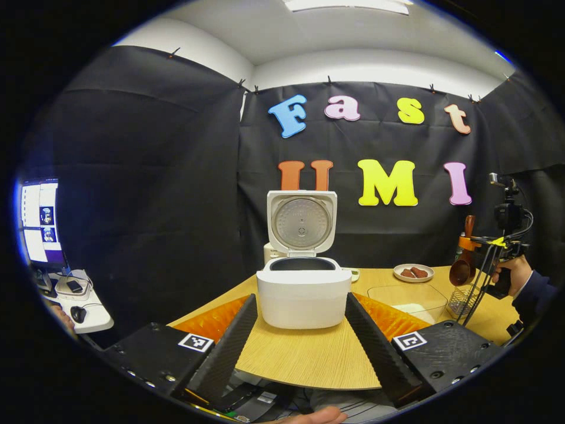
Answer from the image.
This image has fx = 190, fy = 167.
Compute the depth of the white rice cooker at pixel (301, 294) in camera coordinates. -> I'd say 13.9 inches.
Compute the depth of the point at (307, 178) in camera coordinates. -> I'd say 42.0 inches.
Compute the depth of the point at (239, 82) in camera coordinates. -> I'd say 40.3 inches.
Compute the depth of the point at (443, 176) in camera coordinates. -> I'd say 30.4 inches.
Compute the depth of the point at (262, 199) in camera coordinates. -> I'd say 43.4 inches.
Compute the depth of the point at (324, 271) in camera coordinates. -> I'd say 15.7 inches.
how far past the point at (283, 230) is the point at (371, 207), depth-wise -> Depth difference is 12.8 inches.
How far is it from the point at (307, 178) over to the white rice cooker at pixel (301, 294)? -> About 32.8 inches, straight-line.
